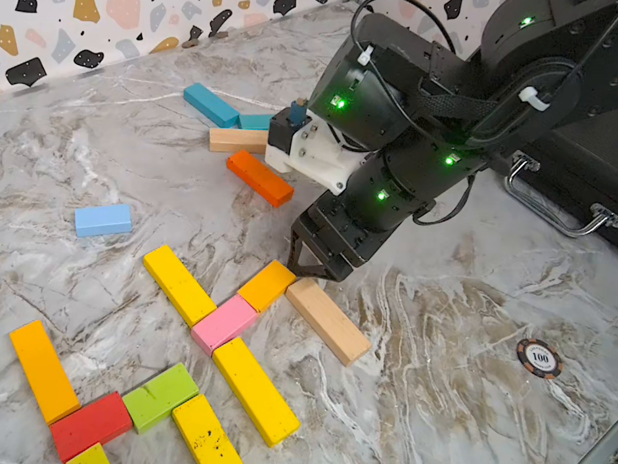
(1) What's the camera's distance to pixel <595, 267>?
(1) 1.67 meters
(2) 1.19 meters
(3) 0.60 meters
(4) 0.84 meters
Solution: 3
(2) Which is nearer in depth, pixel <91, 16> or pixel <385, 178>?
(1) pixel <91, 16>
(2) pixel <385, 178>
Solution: 2
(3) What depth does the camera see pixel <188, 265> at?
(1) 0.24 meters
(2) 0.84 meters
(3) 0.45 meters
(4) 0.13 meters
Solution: 3
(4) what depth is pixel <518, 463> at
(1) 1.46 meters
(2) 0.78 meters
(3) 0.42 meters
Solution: 3
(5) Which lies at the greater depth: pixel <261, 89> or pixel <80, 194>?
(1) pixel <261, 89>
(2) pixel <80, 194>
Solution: 1
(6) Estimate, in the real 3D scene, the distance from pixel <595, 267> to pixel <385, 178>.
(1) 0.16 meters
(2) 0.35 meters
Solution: 2
